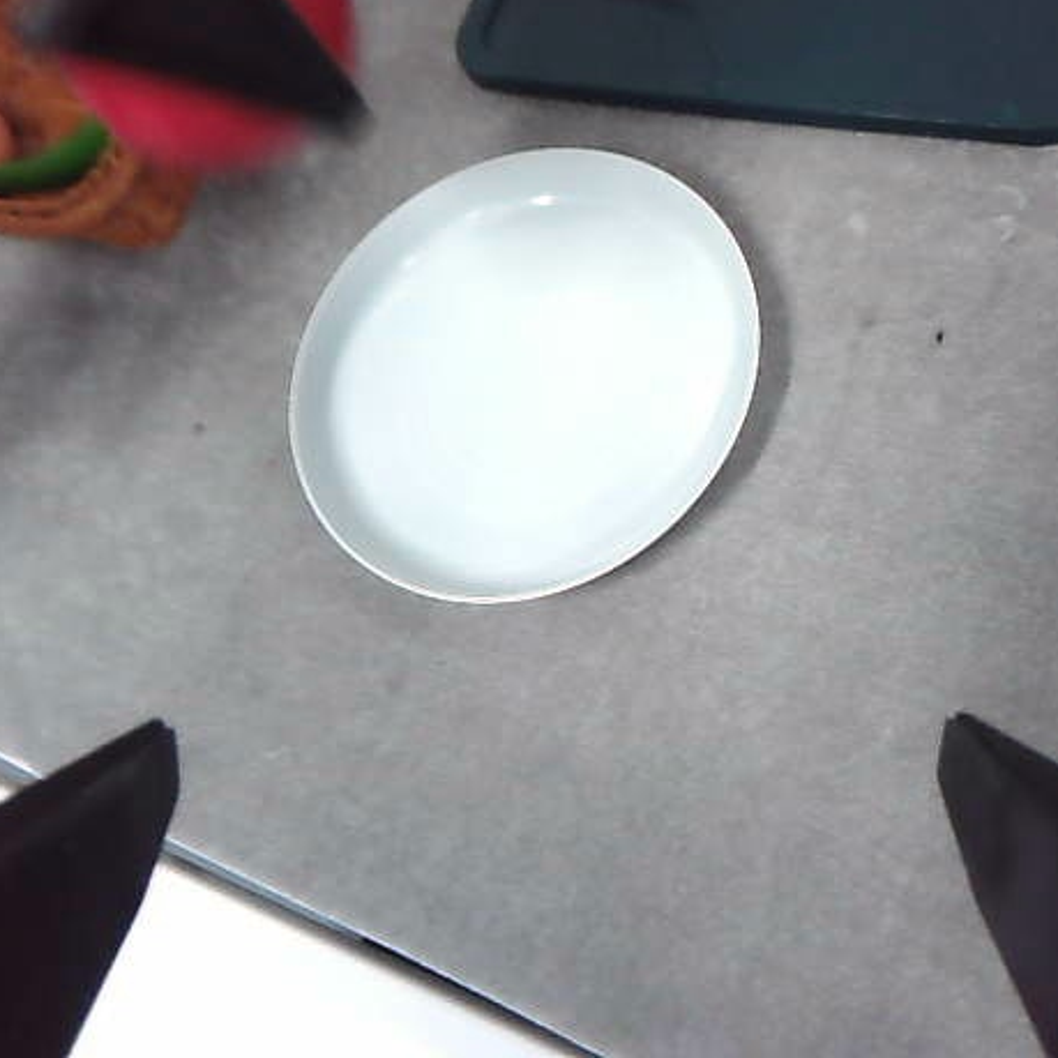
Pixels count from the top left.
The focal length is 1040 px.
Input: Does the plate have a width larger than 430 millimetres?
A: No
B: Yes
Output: A
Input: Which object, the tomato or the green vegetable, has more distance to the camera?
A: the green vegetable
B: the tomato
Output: A
